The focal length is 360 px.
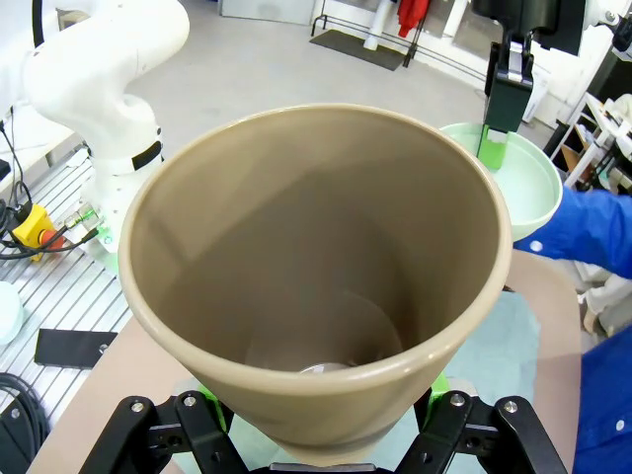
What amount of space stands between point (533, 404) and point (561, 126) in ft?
9.576

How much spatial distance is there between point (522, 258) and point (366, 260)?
0.525 m

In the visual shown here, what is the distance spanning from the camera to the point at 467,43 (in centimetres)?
298.7

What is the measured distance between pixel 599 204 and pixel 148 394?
0.579 meters

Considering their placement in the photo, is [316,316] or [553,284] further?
[553,284]

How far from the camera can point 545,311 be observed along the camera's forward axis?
0.487 meters

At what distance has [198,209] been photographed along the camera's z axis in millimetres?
105

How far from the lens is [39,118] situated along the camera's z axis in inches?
25.80

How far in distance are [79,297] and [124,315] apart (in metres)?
0.095

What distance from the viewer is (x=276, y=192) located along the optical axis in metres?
0.123

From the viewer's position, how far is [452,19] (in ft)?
9.335

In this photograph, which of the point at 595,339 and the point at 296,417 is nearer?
the point at 296,417

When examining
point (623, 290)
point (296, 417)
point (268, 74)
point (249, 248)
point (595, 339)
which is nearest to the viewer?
point (296, 417)

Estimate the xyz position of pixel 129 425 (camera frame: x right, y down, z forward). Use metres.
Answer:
(-0.053, 0.050, 0.081)

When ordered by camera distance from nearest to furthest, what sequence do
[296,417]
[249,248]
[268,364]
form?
[296,417] → [249,248] → [268,364]

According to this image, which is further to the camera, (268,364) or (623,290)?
(623,290)

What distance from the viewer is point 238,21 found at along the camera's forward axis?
3.257 metres

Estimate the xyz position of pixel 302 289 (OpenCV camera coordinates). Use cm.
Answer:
(-0.8, 1.9, 15.2)

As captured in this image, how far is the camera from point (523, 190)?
25.6cm

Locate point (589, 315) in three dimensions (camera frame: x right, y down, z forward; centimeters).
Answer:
(155.0, 40.4, 163.1)

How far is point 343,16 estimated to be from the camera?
3248 millimetres

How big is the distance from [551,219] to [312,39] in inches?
135.70

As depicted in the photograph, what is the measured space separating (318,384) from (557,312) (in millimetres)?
590
